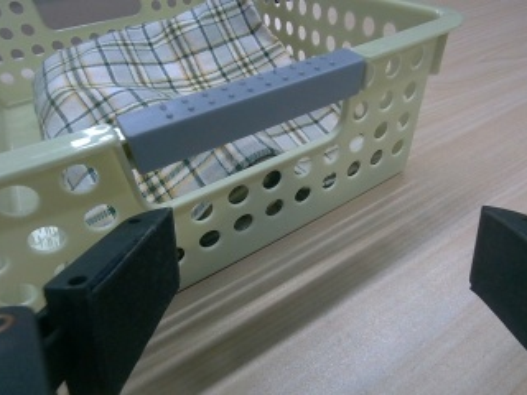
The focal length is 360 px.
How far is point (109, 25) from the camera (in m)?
0.313
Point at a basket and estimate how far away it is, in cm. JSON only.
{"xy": [20, 232], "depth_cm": 9.4}
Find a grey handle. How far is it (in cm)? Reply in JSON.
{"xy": [177, 129], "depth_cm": 9.2}
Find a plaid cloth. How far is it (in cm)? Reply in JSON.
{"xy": [149, 63], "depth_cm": 22.2}
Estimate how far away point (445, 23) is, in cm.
14.1
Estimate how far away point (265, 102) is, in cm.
10.4
